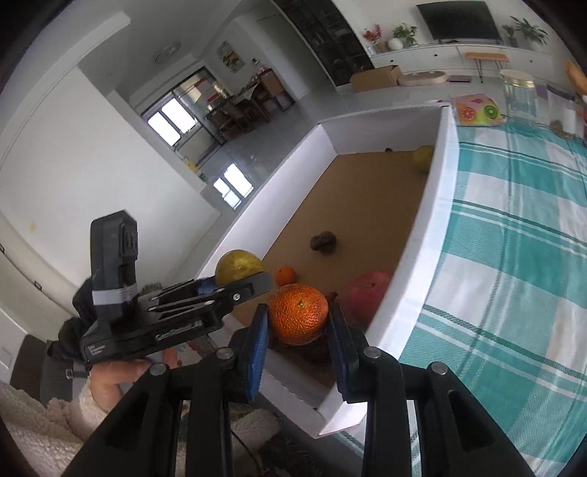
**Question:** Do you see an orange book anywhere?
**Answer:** No

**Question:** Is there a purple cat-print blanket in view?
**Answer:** No

**Question:** Where in the image do you see an orange, and how far from the camera (in inches)?
**Answer:** (298, 314), 4.3 inches

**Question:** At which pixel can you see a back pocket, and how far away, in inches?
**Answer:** Back pocket not visible

